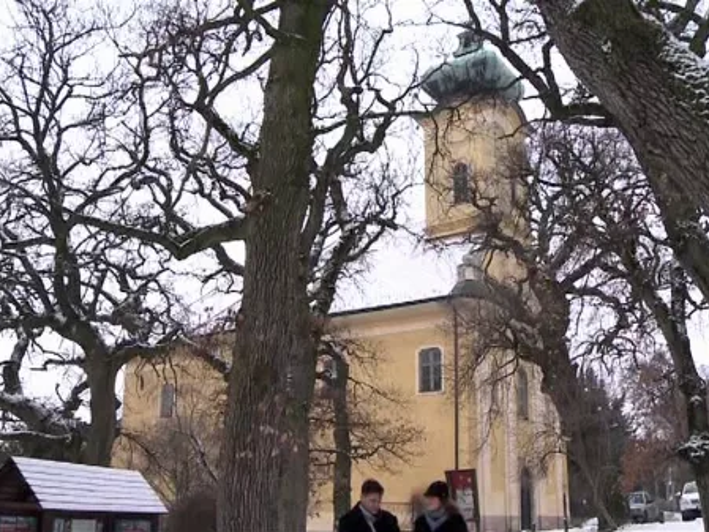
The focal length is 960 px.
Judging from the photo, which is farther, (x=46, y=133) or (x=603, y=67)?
(x=46, y=133)

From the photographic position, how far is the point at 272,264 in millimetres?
8517

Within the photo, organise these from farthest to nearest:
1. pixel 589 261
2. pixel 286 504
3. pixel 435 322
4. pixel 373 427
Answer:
1. pixel 435 322
2. pixel 373 427
3. pixel 589 261
4. pixel 286 504

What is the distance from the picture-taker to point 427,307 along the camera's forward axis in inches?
1773

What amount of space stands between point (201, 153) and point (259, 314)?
3.84 metres

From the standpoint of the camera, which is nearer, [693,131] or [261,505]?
[693,131]

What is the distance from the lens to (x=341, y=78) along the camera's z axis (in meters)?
16.0

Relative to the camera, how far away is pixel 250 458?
26.1 ft

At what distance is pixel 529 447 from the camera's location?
41.2m

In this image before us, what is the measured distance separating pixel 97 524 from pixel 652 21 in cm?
1012

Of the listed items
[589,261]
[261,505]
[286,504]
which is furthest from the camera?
[589,261]

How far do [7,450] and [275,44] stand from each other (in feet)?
93.2

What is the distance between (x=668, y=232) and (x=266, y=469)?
8.45 metres

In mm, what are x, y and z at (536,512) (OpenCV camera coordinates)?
(8425, 11429, 44734)

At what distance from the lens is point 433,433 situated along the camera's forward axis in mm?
43315

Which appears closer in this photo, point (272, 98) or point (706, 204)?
point (706, 204)

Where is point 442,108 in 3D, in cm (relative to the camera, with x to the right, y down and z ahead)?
(139, -248, 1515)

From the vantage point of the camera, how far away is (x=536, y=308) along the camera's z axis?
2831cm

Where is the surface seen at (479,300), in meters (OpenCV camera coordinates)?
(3.76, 1.05, 29.04)

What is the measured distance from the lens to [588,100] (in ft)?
46.1

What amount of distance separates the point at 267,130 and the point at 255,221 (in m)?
0.93

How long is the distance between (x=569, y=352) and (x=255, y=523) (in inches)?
716

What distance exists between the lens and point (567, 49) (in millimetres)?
6075
